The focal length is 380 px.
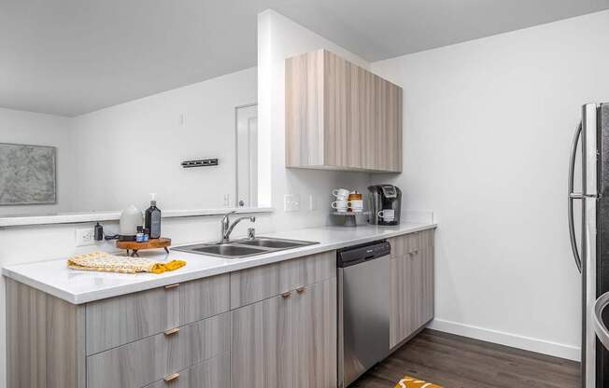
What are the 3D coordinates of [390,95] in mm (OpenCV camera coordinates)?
(740, -844, 3287)

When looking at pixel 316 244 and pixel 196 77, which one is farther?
pixel 196 77

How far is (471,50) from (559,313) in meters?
2.11

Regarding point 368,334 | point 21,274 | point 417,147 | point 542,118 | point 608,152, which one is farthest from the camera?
point 417,147

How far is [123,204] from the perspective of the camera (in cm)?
514

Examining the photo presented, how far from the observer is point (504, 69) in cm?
297

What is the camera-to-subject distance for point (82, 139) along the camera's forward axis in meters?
5.38

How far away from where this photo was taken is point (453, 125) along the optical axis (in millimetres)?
3205

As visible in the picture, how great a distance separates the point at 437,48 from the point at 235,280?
2727 millimetres

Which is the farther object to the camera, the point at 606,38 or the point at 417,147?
the point at 417,147

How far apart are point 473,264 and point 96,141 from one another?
5.02 metres

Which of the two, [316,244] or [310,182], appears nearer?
[316,244]

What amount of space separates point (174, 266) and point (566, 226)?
8.78 feet

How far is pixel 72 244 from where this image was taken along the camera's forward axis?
5.46 feet

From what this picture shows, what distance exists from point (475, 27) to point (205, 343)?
9.29 feet

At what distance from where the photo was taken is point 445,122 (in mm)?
3246

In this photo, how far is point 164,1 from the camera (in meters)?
2.55

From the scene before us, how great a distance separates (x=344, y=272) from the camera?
2.15 meters

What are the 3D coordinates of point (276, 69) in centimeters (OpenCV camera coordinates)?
(-20, -86, 265)

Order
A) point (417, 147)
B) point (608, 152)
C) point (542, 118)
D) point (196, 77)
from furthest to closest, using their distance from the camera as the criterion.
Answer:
point (196, 77) → point (417, 147) → point (542, 118) → point (608, 152)

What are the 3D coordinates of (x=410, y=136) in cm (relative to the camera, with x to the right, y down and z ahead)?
(95, -51, 344)

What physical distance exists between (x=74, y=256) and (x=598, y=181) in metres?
2.31

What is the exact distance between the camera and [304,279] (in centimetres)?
193
